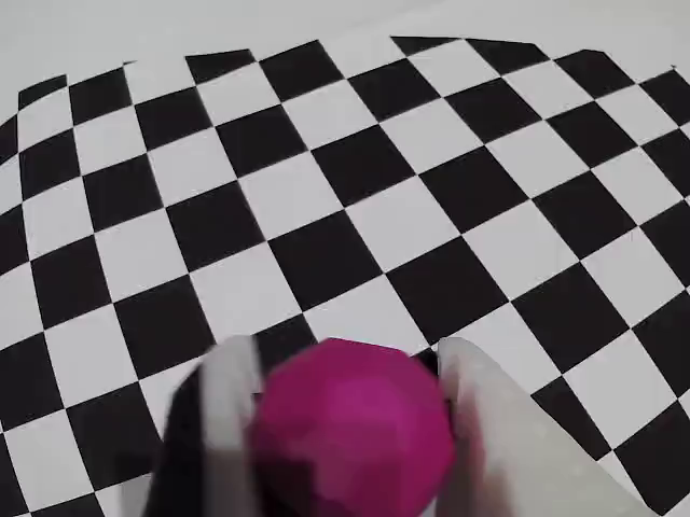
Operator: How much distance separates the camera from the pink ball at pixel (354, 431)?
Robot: ~8.2 centimetres.
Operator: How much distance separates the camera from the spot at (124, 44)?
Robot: ~17.0 centimetres.
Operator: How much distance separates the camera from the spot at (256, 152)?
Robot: ~14.8 centimetres.
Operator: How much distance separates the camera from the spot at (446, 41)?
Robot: ~17.0 centimetres.
